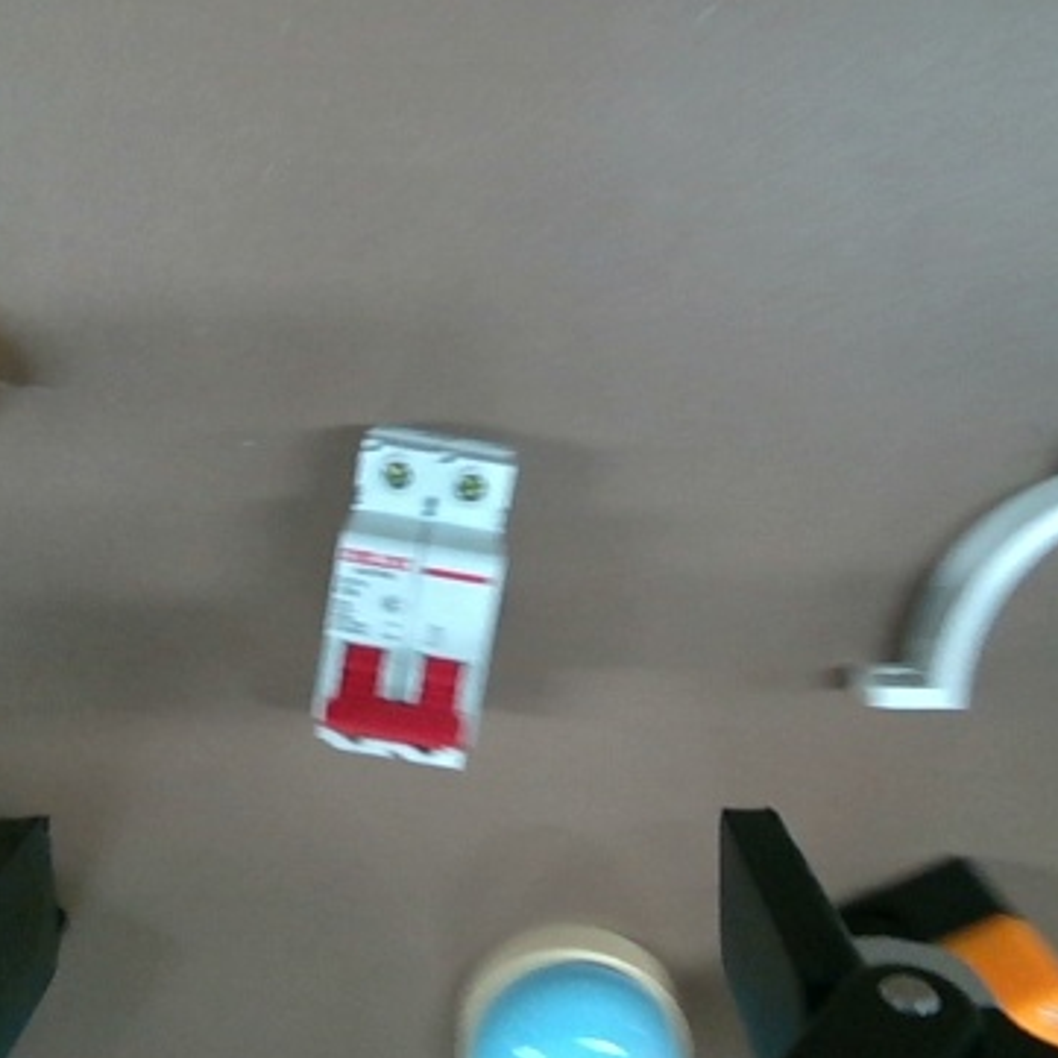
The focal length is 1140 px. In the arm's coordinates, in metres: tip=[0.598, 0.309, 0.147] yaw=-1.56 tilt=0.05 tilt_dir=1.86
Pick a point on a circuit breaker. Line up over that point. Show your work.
Circuit breaker: at (420, 593)
Going straight down, the gripper lands at: (427, 640)
Gap right in the image ≈ -0.001 m
Gap up in the image ≈ 0.010 m
Image right, in the arm's axes = (cos(yaw), sin(yaw)) = (cos(-1.56), sin(-1.56)) = (0.011, -1.000)
Image up, in the arm's axes = (-sin(yaw), cos(yaw)) = (1.000, 0.011)
Move = gap right · image right + gap up · image up = -0.001 · (0.011, -1.000) + 0.010 · (1.000, 0.011) = (0.010, 0.001) m
New position = tip + move = (0.598, 0.309) + (0.010, 0.001) = (0.608, 0.310) m
Length of the move = √(0.010² + 0.001²) = 0.010 m
Lined up before the move (within 0.02 m)? 0.010 < 0.02, so yes
